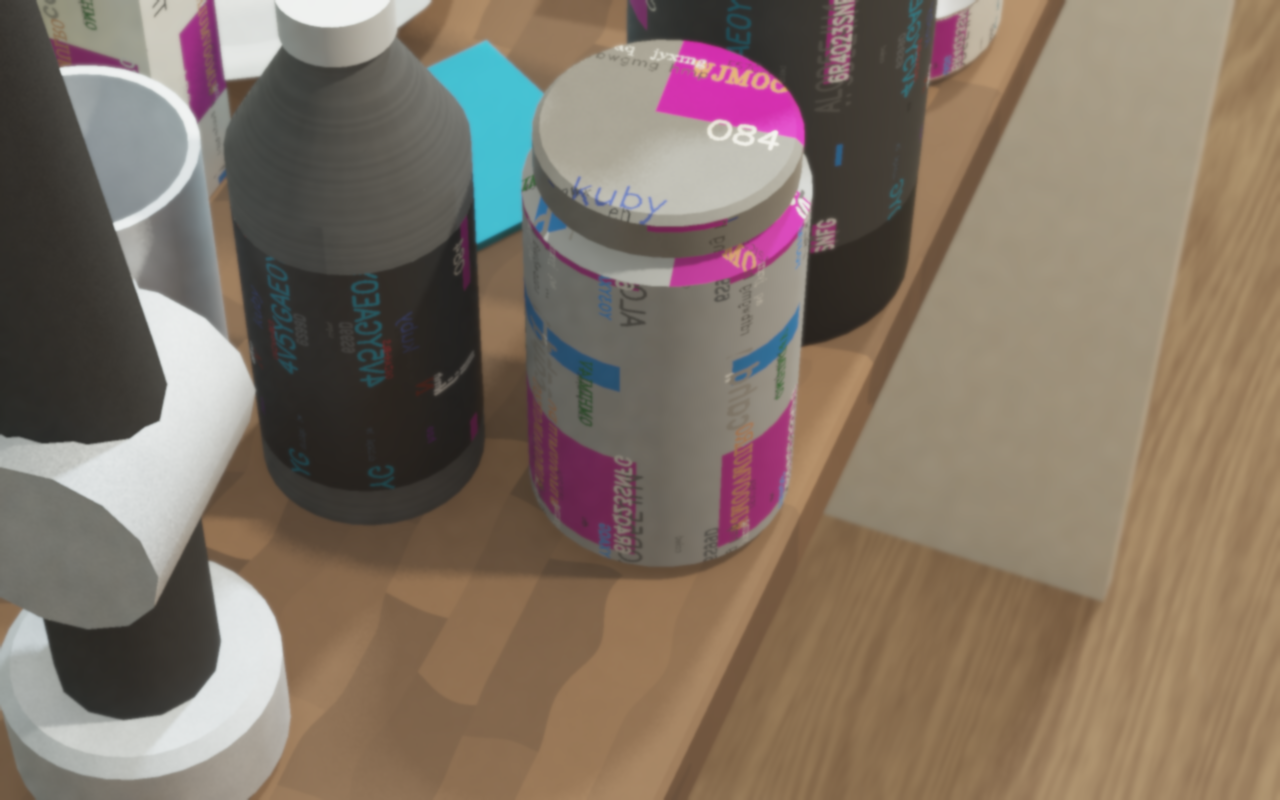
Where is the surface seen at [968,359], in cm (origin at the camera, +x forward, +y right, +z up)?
(173.3, 19.9, 2.5)

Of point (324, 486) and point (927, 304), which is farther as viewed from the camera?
point (927, 304)

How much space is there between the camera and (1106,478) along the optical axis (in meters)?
1.760

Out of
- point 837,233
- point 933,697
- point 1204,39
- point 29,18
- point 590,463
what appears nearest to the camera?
point 29,18

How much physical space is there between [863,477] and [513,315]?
1.004 metres

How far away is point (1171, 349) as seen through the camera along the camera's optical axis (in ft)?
6.538

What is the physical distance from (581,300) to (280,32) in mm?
100

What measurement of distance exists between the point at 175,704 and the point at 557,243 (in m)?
0.151

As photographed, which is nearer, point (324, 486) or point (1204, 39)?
point (324, 486)

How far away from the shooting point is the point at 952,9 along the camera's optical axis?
91.3 cm

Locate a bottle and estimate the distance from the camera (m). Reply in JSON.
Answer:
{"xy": [358, 267], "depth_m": 0.732}

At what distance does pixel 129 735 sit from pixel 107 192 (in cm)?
17.9

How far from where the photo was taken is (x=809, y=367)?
85.1 cm

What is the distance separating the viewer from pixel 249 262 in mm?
749

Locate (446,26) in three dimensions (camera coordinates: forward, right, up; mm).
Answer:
(953, -65, 125)

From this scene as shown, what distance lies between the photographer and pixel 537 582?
79.6 centimetres

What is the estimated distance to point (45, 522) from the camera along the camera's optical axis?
2.131 ft

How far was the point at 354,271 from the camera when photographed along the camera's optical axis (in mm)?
733
